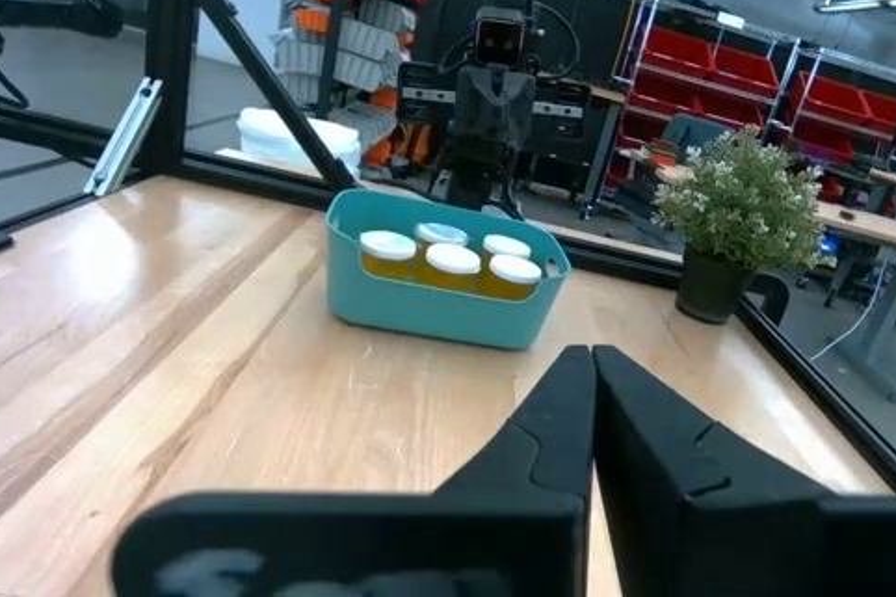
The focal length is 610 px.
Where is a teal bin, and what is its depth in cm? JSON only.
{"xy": [370, 300], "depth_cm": 46.9}
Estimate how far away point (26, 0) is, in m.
0.756
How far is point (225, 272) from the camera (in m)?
0.515
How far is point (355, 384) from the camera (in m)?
0.412
